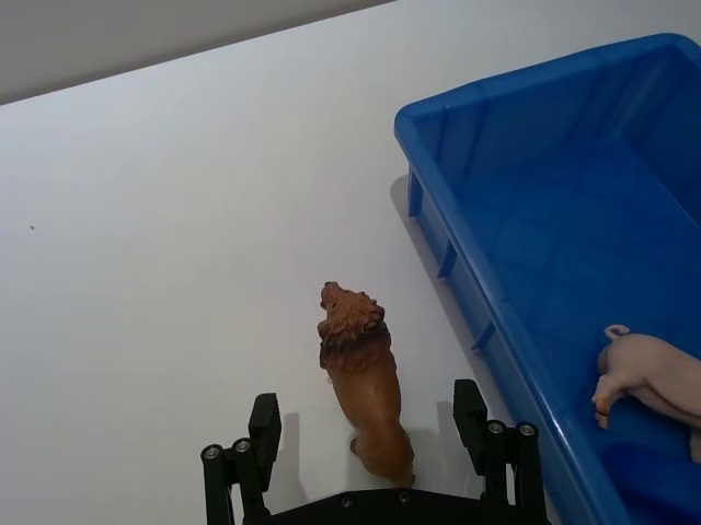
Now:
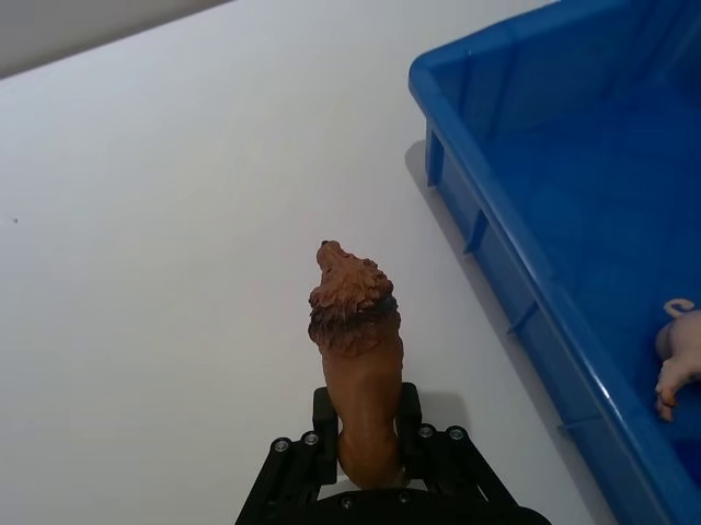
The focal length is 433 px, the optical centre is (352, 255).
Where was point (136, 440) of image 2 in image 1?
[136, 434]
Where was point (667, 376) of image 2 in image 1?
[602, 389]
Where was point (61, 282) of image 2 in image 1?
[71, 288]
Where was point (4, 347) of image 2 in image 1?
[15, 346]
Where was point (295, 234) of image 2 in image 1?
[288, 254]
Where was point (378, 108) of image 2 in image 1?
[367, 144]
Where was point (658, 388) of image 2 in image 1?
[594, 399]
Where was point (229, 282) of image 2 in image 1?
[227, 295]
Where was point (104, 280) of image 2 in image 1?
[111, 288]
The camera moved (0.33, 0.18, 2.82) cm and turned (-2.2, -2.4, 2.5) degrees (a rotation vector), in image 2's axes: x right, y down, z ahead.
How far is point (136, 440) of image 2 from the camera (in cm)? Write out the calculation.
In image 1: (136, 434)
Lens distortion: small
Corrected for the turn = (136, 434) rotated by (2.2, 2.4, -2.5) degrees = (169, 420)
Disparity in x = 169 − 136 = 33 px
Pixels from centre = 169 − 352 = -183 px
Depth = (focal length × move right − pixels from centre × move ahead) / disparity = (433 × 0.33 − (-183) × 2.82) / 33 = (142.89 − (-516.06)) / 33 = 658.95 / 33 = 20.0 cm
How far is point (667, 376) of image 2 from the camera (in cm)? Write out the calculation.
In image 1: (602, 389)
Lens distortion: small
Corrected for the turn = (602, 389) rotated by (2.2, 2.4, -2.5) degrees = (629, 363)
Disparity in x = 629 − 667 = -38 px
Pixels from centre = 629 − 352 = 277 px
Depth = (focal length × move right − pixels from centre × move ahead) / disparity = (433 × 0.33 − 277 × 2.82) / (-38) = (142.89 − 781.14) / (-38) = -638.25 / (-38) = 16.8 cm
